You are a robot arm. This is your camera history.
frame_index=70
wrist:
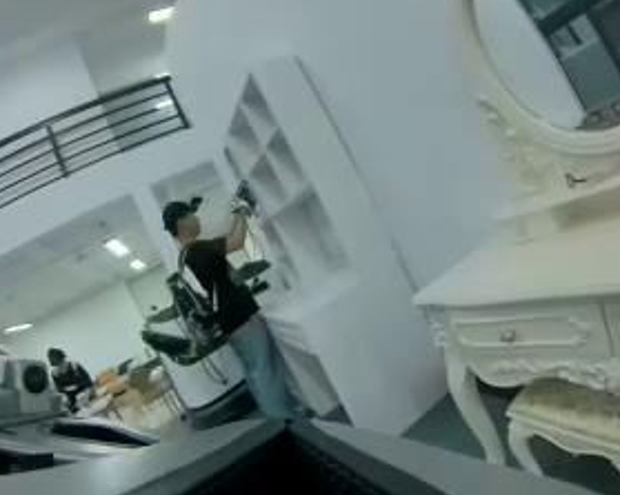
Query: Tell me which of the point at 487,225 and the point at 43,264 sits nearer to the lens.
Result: The point at 487,225
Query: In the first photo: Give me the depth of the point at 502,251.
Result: 0.87 m
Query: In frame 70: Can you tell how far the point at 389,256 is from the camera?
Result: 1.54 m
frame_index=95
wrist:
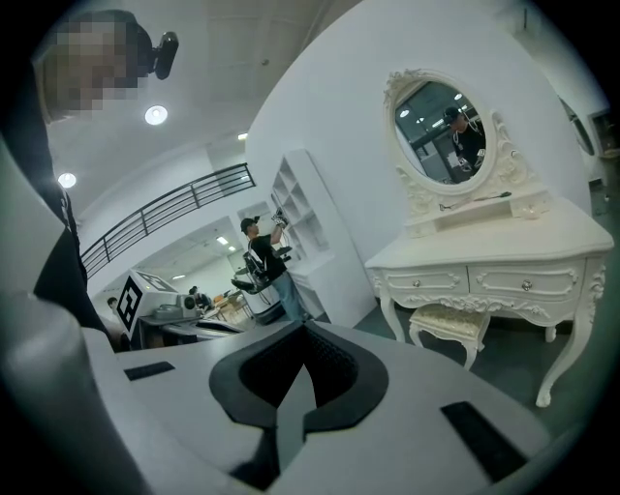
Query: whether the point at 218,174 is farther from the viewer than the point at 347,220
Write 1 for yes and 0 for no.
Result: 1
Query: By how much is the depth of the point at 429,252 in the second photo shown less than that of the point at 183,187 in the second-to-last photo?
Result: 3.24 m
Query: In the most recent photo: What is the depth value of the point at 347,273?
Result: 1.39 m
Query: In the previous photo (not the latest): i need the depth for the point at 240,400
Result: 2.49 m
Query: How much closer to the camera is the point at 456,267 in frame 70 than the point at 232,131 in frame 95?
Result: 2.16 m
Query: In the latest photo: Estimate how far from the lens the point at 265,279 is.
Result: 1.66 m
